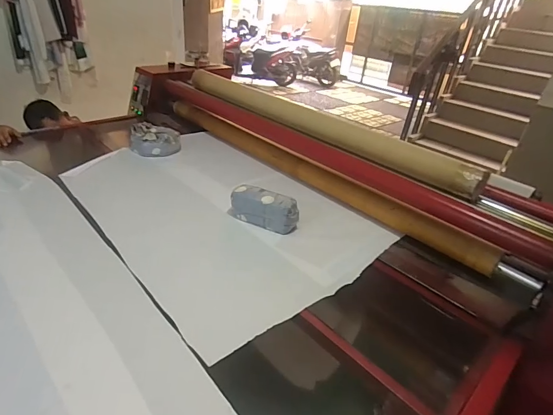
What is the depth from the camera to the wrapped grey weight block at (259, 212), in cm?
121.9
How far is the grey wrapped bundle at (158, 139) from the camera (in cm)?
170.9
